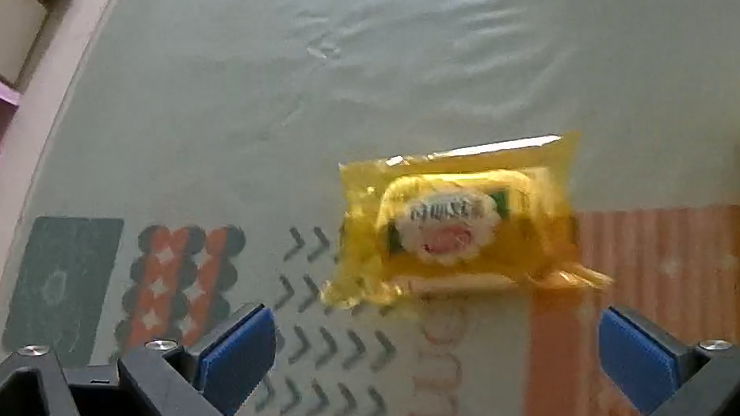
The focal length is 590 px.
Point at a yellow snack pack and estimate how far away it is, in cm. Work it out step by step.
Location: (471, 216)
Opposite edges: (342, 230), (571, 211)
Span in the image = √((571 - 342)² + (230 - 211)²) = 230 px
True span ≈ 9.6 cm
Distance = focal length × true span / span in the image = 590 × 9.6 / 230 = 24.6 cm
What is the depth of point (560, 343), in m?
0.23
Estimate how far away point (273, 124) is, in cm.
32.4
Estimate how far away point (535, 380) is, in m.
0.23
